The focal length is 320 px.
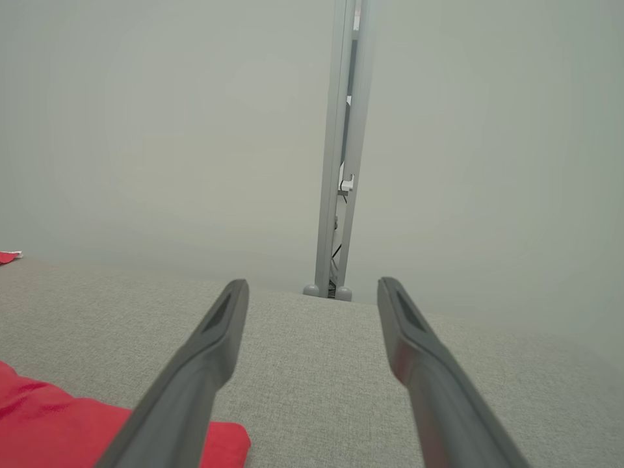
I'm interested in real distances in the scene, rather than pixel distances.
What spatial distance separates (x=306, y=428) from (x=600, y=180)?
2.255 ft

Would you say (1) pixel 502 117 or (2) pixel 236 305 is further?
(1) pixel 502 117

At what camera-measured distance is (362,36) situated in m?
0.593

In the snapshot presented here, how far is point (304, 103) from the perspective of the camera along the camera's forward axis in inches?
24.73

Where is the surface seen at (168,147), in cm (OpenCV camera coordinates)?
(-30.1, -17.9, 68.3)

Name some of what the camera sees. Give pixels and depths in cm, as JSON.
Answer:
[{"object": "folded red garment", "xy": [36, 423], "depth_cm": 19.1}, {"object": "post", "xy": [340, 163], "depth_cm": 66.6}]

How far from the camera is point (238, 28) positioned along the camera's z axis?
23.67 inches

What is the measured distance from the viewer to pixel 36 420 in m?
0.195

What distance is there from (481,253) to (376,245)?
215 mm

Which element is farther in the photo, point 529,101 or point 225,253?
point 225,253

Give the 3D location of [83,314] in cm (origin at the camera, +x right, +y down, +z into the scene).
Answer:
(-25.5, 9.0, 34.6)

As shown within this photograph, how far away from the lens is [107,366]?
27.3 centimetres

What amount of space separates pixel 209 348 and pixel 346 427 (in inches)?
8.10

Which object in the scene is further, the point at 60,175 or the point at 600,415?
the point at 60,175

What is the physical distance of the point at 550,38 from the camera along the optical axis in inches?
21.36

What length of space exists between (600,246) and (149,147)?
934 millimetres

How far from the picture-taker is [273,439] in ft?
0.718

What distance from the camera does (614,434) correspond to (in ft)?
0.854
